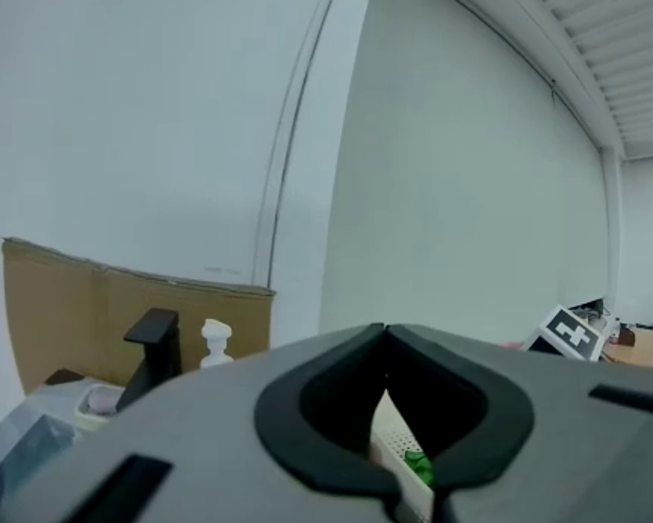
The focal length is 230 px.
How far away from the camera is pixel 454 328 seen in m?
0.835

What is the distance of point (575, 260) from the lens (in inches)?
47.07

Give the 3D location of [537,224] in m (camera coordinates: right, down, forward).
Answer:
(1.217, -0.168, 0.959)

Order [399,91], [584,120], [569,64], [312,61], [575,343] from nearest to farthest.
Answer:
[575,343]
[312,61]
[399,91]
[569,64]
[584,120]

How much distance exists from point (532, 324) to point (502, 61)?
1.702 metres

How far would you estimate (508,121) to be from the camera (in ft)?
2.686

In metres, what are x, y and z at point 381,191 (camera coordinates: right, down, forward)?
(0.170, -0.221, 0.679)

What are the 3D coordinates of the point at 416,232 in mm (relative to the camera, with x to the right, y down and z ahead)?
(304, -96, 731)

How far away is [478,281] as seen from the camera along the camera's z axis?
0.847 metres

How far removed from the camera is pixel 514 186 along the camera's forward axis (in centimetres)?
86.8

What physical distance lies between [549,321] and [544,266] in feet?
4.708

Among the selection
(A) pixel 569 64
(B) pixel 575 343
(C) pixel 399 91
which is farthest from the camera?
(A) pixel 569 64

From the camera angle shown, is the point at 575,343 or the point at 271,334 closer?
the point at 575,343

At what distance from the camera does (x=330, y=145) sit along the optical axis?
0.416 m

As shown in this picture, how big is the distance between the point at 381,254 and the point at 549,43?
2106 mm

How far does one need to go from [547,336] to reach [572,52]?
261.6 centimetres

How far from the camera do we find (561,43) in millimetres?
637

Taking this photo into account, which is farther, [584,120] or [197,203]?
[584,120]

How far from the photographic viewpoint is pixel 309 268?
43.8 centimetres

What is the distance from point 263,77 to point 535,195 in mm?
1471

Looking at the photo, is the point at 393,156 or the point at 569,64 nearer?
the point at 393,156

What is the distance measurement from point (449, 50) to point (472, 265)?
103.7cm

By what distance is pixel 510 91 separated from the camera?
807 millimetres
